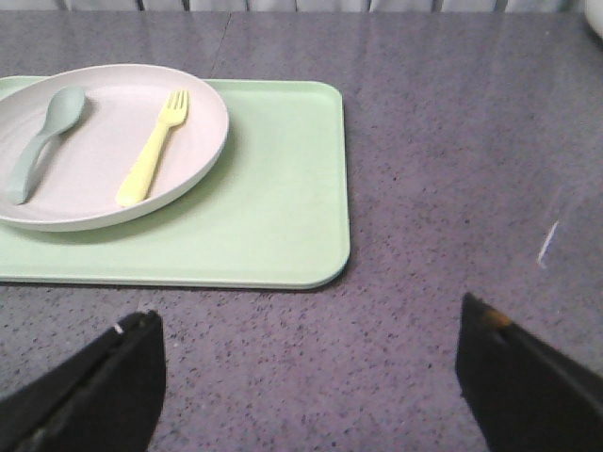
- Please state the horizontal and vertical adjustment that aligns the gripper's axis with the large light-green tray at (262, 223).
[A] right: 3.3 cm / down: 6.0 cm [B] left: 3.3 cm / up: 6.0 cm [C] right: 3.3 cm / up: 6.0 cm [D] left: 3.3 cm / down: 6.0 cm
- [D] left: 3.3 cm / down: 6.0 cm
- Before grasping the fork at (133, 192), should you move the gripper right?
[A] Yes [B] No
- [B] No
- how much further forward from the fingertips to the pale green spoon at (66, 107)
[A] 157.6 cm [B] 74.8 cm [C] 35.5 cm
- [C] 35.5 cm
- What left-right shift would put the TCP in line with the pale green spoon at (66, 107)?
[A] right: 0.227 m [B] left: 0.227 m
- [B] left: 0.227 m
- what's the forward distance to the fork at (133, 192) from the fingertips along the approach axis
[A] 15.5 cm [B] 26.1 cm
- [B] 26.1 cm
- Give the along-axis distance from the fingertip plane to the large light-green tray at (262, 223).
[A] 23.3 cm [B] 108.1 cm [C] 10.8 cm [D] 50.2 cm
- [A] 23.3 cm
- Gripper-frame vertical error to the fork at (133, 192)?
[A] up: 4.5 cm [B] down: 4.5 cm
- [B] down: 4.5 cm
